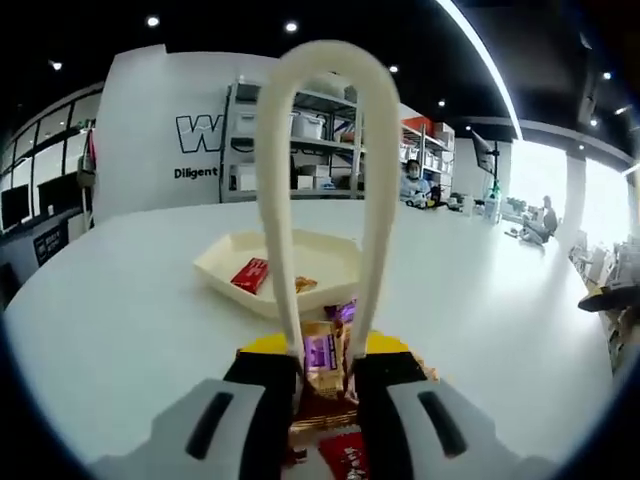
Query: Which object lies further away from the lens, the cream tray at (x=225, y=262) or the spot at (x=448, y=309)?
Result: the cream tray at (x=225, y=262)
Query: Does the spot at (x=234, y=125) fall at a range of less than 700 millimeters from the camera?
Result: no
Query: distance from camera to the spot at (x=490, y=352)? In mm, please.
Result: about 131 millimeters
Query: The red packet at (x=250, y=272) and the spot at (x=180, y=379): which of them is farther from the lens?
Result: the red packet at (x=250, y=272)
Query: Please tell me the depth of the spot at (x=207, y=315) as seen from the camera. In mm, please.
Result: about 173 millimeters
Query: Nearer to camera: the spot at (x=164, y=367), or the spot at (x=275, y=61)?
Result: the spot at (x=164, y=367)
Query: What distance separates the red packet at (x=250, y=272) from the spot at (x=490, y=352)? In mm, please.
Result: about 263 millimeters
